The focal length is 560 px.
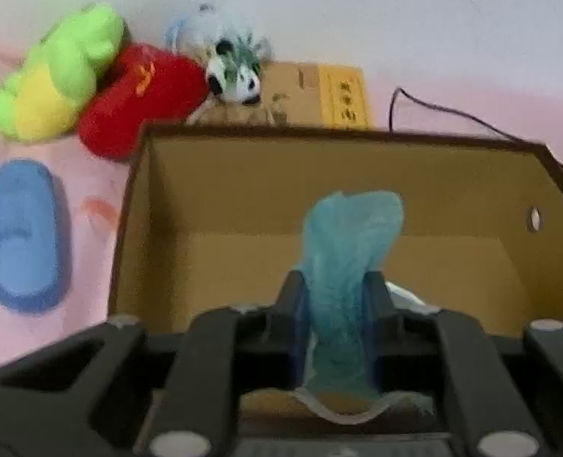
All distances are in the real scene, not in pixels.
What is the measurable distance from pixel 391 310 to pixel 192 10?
583 millimetres

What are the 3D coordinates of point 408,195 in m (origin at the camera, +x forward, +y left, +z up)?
(0.454, -0.105, 0.027)

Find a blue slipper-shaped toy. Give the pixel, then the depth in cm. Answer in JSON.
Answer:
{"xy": [27, 242], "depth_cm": 40.7}

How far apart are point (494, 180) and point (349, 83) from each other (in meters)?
0.25

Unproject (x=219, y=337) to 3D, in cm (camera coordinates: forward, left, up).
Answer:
(9.7, 1.1, -1.9)

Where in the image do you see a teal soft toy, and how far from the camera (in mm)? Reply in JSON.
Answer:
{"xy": [349, 272], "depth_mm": 140}

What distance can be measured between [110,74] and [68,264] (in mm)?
249

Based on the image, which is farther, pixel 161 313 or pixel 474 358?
pixel 161 313

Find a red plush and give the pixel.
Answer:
(142, 107)

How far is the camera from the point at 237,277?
0.44m

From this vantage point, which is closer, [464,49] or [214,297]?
[214,297]

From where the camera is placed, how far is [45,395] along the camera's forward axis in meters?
0.08

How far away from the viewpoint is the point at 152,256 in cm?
44.2

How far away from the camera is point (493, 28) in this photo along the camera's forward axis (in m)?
0.62

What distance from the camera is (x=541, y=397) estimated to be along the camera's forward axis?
8.6 centimetres

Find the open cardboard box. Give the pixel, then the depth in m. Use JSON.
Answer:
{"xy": [492, 199], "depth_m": 0.467}

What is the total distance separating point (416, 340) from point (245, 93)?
51.2 centimetres

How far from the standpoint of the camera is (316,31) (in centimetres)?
63.4

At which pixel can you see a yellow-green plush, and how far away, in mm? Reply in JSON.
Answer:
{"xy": [52, 84], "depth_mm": 492}

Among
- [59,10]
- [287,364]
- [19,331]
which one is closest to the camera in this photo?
[287,364]

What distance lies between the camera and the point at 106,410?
80 mm

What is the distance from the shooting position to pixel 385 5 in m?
0.61
